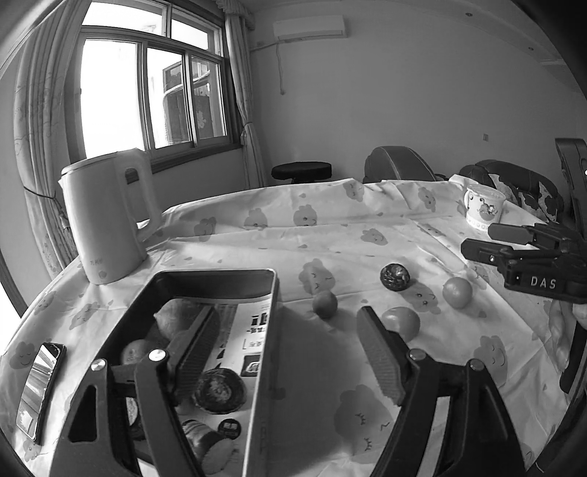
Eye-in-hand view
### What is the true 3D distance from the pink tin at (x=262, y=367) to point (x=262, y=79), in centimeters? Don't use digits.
Two hundred eighty centimetres.

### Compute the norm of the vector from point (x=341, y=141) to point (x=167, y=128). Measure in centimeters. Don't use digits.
One hundred seventy-six centimetres.

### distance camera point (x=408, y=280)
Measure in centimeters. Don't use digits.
Twenty-four centimetres.

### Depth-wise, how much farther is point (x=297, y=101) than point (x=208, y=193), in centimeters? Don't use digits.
Thirty-six centimetres.

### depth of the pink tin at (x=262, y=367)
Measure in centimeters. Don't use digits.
Thirteen centimetres.

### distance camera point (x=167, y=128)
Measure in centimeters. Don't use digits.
One hundred thirty-two centimetres.

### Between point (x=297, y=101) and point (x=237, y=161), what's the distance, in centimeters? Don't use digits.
Ninety-seven centimetres.

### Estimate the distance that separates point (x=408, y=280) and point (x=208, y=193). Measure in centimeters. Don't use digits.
One hundred seventy-seven centimetres.

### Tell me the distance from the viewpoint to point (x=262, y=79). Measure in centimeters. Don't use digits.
Two hundred two centimetres.

